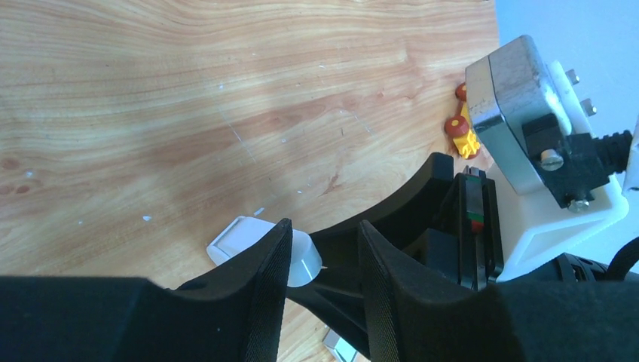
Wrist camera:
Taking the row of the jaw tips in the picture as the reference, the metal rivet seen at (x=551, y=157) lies above it.
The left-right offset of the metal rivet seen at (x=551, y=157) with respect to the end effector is 0.06m right.
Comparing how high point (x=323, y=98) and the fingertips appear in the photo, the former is higher.
